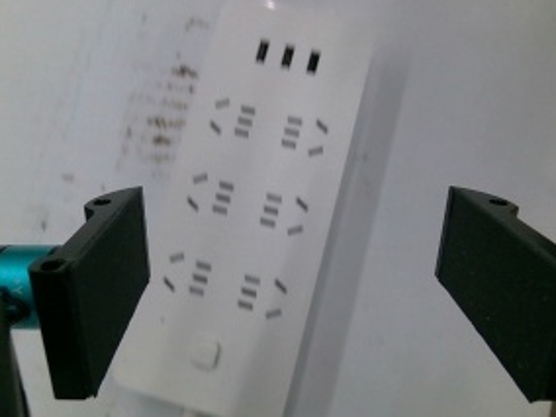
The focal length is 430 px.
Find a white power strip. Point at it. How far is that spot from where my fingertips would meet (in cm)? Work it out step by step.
Where the fingertips would meet: pixel (292, 237), depth ≈ 11.4 cm
White power strip: pixel (257, 218), depth ≈ 21.4 cm
Forward = object depth - fingertip depth = 21.4 - 11.4 = 10.0 cm
Right of the fingertips ≈ -0.9 cm
Down from the fingertips ≈ -0.3 cm
Total distance = sqrt(forward^2 + right^2 + down^2) = sqrt(10.0^2 + (-0.9)^2 + (-0.3)^2) = 10.0 cm
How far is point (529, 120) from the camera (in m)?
0.24
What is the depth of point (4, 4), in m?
0.28
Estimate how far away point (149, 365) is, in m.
0.21
